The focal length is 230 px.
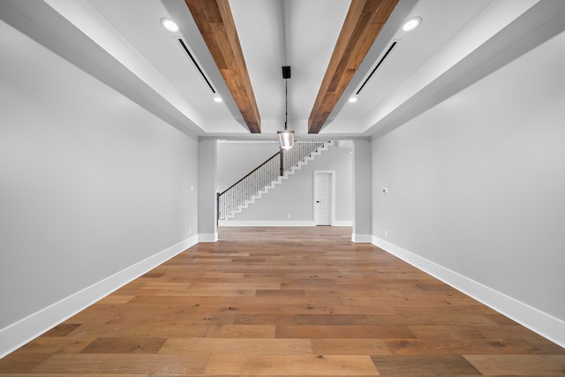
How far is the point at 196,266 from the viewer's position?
12.9ft

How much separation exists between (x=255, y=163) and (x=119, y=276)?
7.77 m

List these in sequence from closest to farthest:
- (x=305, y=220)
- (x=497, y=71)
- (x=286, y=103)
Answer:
1. (x=497, y=71)
2. (x=286, y=103)
3. (x=305, y=220)

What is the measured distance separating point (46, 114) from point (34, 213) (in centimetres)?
88

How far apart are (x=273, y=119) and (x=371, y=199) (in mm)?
3092

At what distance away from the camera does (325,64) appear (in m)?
3.11

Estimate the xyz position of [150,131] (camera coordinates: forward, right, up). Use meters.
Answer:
(3.73, -2.11, 0.92)

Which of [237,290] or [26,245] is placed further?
[237,290]

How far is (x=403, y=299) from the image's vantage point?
8.77ft

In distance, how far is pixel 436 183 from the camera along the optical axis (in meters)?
3.42

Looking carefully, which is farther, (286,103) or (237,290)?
(286,103)

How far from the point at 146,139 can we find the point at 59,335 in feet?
8.45

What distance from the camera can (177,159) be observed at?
4.69 m

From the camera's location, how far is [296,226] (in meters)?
8.86

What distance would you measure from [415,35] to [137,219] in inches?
165

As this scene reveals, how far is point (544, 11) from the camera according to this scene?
5.96 feet

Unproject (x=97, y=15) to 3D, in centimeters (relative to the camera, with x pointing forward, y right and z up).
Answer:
(218, -173, 162)

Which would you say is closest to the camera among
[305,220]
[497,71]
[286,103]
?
[497,71]

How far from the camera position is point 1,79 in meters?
1.77

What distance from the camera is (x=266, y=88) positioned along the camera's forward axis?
3814 millimetres

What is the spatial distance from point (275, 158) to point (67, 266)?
833 cm

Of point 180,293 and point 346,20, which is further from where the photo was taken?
point 180,293

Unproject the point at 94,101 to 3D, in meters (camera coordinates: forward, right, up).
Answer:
(2.61, -2.10, 0.98)
